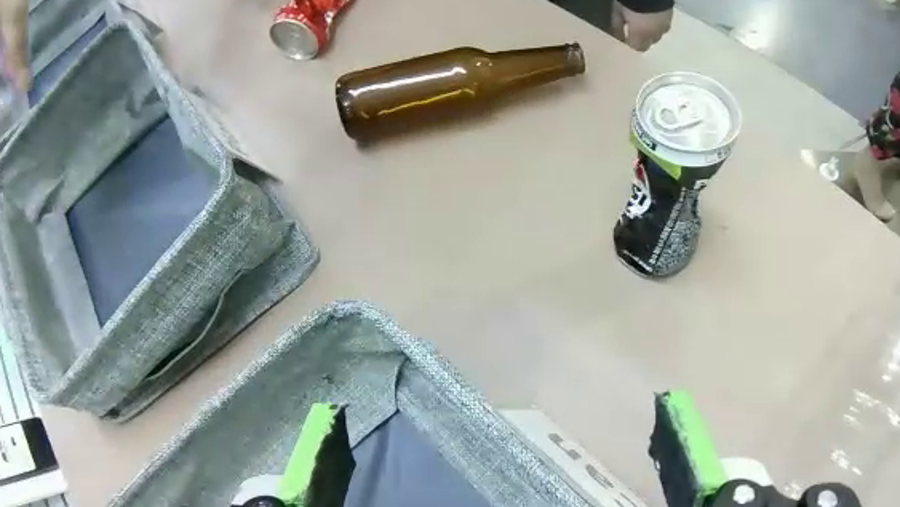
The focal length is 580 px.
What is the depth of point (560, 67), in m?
0.429
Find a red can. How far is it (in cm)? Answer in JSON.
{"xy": [302, 24], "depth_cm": 48.4}
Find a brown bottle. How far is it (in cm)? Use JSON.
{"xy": [381, 99], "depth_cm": 42.0}
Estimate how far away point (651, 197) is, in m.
0.315
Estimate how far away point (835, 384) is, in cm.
31.3
